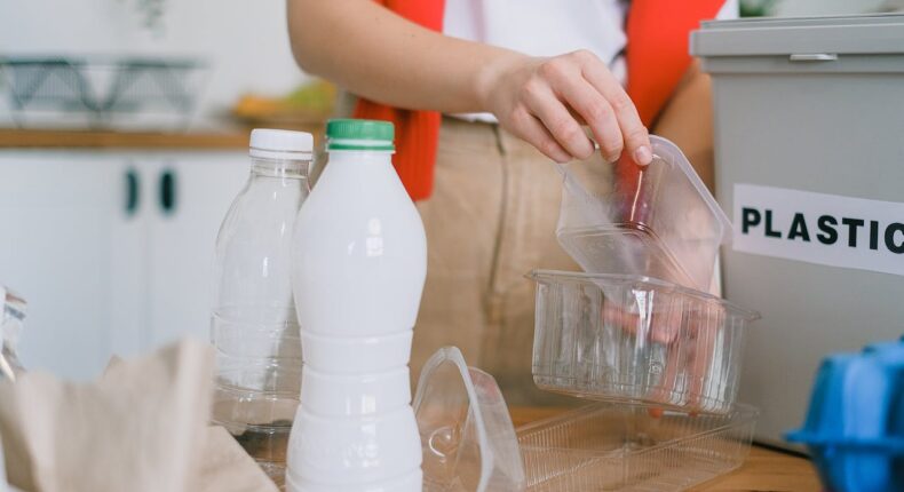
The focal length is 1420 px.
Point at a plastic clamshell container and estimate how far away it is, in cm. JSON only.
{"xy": [636, 341], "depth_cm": 90.3}
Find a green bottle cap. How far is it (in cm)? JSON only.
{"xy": [359, 135], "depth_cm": 77.5}
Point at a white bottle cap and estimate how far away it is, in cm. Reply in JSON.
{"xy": [280, 144], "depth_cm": 87.0}
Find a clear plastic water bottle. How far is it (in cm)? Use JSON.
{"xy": [262, 301], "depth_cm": 96.7}
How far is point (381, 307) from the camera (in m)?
0.775
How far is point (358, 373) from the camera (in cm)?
77.8
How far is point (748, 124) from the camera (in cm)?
99.6
